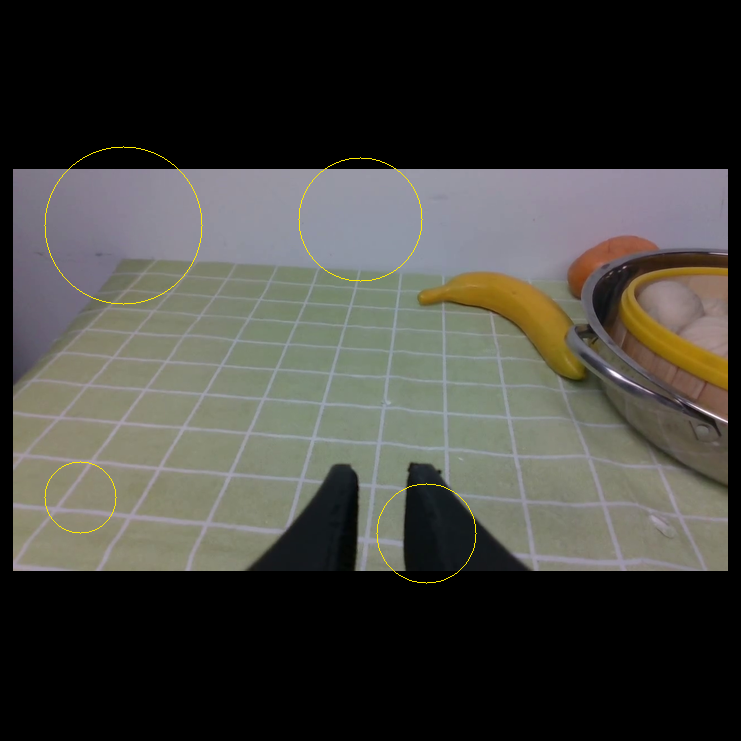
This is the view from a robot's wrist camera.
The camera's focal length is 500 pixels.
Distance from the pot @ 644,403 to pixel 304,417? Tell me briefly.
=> Roughly 219 mm.
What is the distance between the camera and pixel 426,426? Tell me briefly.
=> The camera is 359 mm from pixel 426,426.
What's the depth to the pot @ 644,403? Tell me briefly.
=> It's 294 mm away.
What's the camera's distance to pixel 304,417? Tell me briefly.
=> Its depth is about 364 mm.
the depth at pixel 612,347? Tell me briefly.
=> About 313 mm from the camera.
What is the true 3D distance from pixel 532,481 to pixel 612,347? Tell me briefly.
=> Best guess: 97 mm.
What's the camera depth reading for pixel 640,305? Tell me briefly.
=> The depth is 358 mm.
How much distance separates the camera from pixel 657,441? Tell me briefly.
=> 328 mm or so.
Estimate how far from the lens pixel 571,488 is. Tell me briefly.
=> Roughly 316 mm.
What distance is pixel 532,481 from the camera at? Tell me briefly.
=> Approximately 320 mm.
